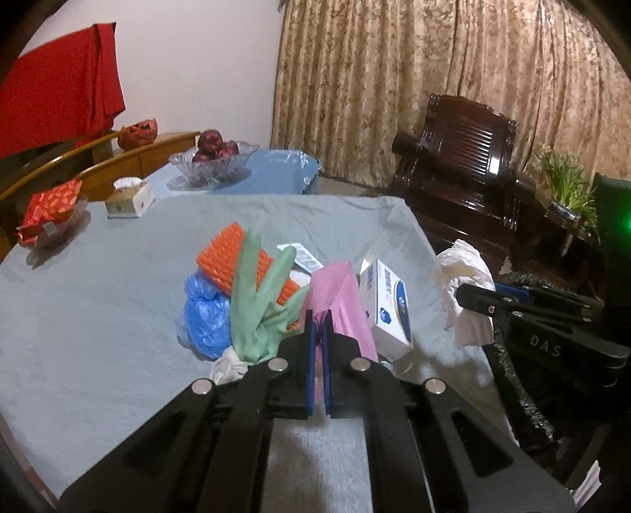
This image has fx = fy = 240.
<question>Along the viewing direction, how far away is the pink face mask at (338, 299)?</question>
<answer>0.145 m</answer>
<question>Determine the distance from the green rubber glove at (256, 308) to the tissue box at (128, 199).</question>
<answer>0.459 m</answer>
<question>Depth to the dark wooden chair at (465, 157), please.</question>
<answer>1.374 m</answer>
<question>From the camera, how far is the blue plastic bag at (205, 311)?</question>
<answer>0.204 m</answer>
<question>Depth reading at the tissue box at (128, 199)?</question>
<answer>0.410 m</answer>
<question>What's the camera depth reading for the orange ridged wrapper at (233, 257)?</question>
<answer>0.223 m</answer>
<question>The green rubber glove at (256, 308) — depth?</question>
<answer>0.205 m</answer>
